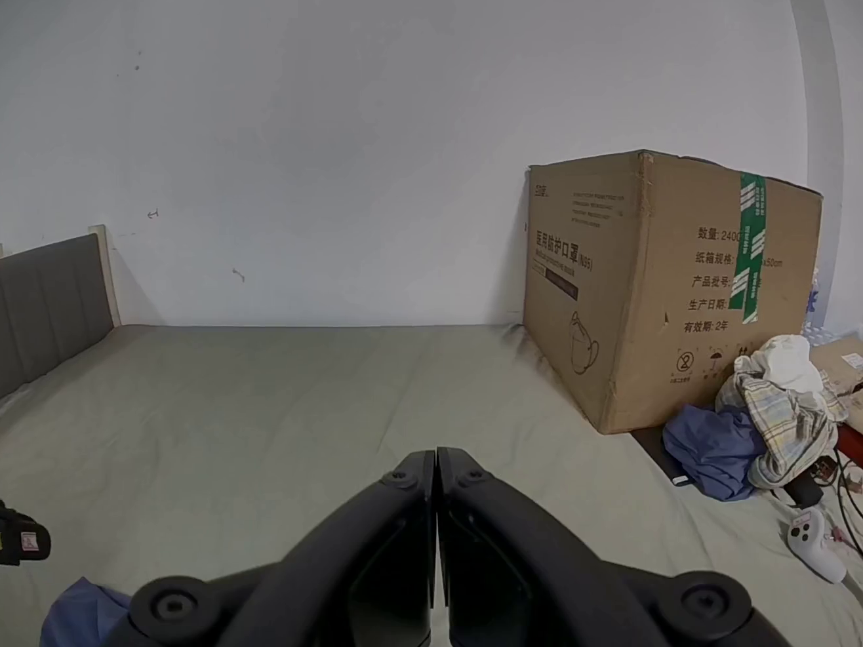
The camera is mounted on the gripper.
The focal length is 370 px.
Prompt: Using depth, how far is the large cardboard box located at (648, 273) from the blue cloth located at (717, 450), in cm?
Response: 31.3 cm

